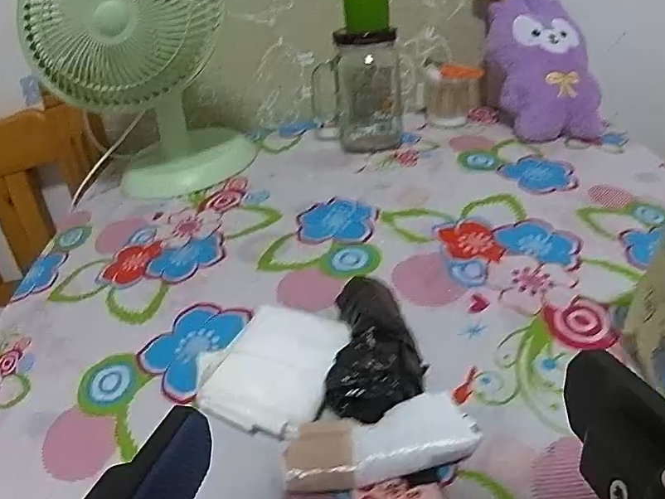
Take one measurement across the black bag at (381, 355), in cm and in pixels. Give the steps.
Actual span ≈ 4.6 cm
Opposite edges: (342, 348), (425, 363)
Span in pixels = sqrt((425 - 342)^2 + (363 - 348)^2) = 84 px
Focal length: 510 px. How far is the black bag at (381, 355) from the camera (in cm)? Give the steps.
Distance from the camera = focal length * actual span / span in pixels = 510 * 4.6 / 84 = 27.9 cm
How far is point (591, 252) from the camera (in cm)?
39.5
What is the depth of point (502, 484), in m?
0.234
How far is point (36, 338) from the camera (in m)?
0.329
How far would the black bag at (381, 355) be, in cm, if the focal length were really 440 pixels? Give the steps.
Distance from the camera = focal length * actual span / span in pixels = 440 * 4.6 / 84 = 24.1 cm
